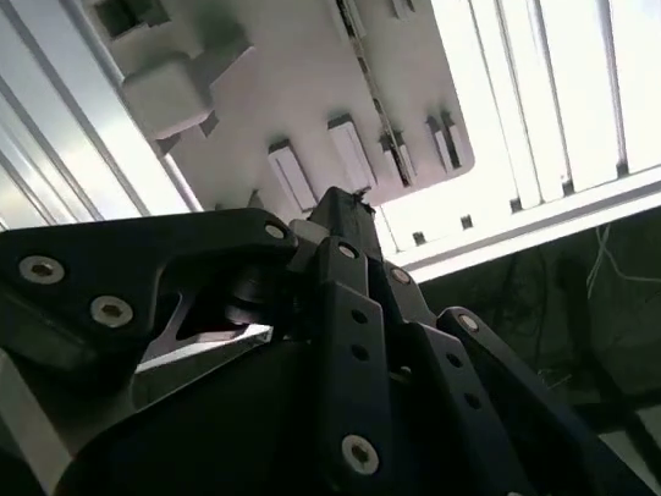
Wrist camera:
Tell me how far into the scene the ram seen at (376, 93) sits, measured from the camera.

around 332 millimetres

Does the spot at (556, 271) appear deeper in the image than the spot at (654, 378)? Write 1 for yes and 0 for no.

0

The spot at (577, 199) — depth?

around 384 millimetres

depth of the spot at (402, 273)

around 131 millimetres

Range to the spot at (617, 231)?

around 1336 millimetres

